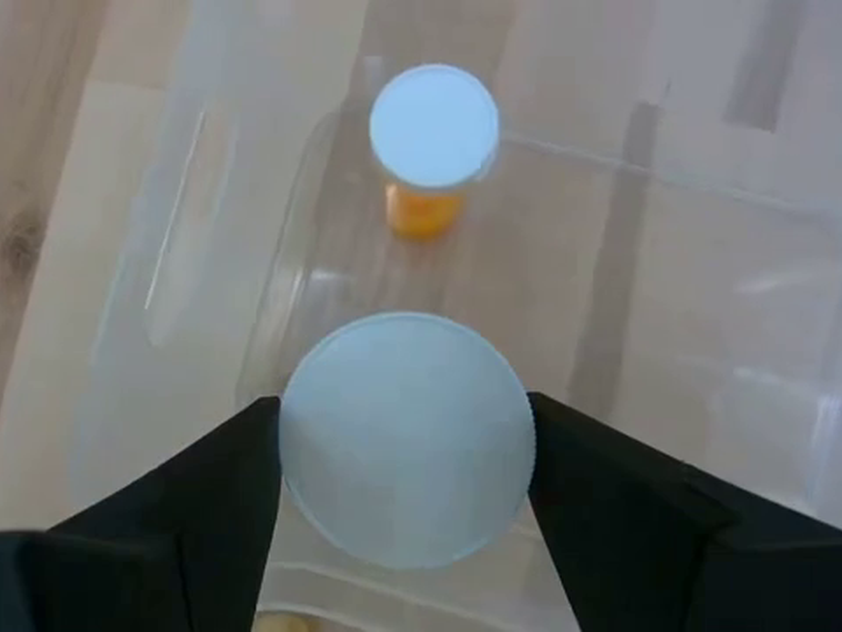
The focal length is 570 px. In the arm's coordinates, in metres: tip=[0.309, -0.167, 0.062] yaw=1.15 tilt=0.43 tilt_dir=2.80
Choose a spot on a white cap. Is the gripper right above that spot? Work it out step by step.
White cap: at (406, 438)
Spot straight below the gripper: (397, 421)
Error right in the image: about 0.000 m
Error up in the image: about -0.001 m
Image right, in the arm's axes = (cos(yaw), sin(yaw)) = (cos(1.15), sin(1.15)) = (0.408, 0.913)
Image up, in the arm's axes = (-sin(yaw), cos(yaw)) = (-0.913, 0.408)
Move = error right * image right + error up * image up = 0.000 * (0.408, 0.913) + (-0.001) * (-0.913, 0.408) = (0.001, 0.000) m
Goal = tip + move = (0.309, -0.167) + (0.001, 0.000) = (0.310, -0.167) m
Distance to move = sqrt(0.001^2 + 0.000^2) = 0.001 m
Lined up (within 0.02 m)? 0.001 < 0.02, so yes
